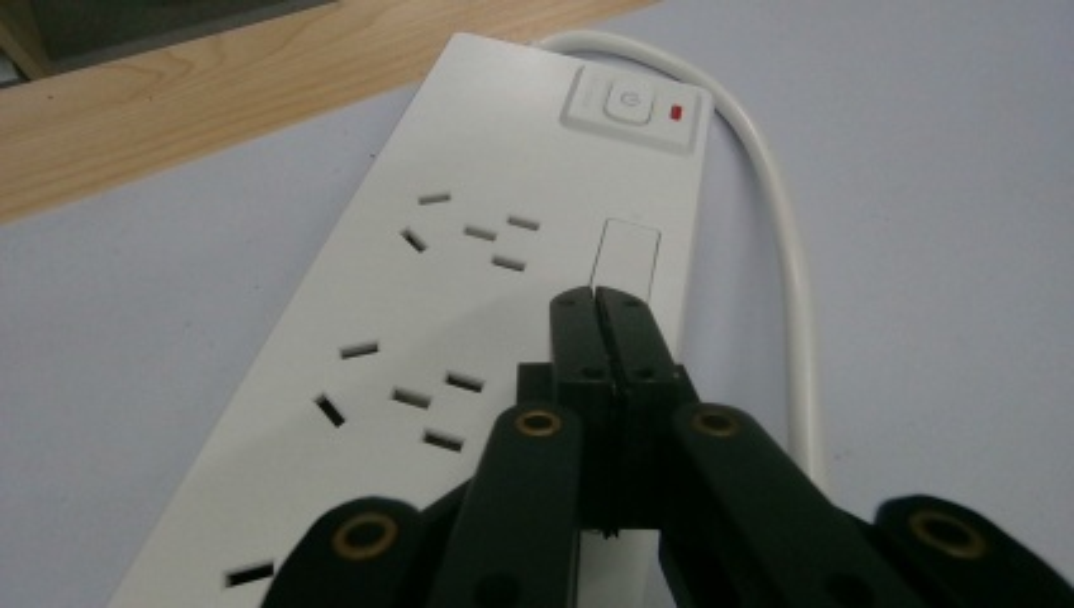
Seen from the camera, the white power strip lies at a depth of 144 mm.
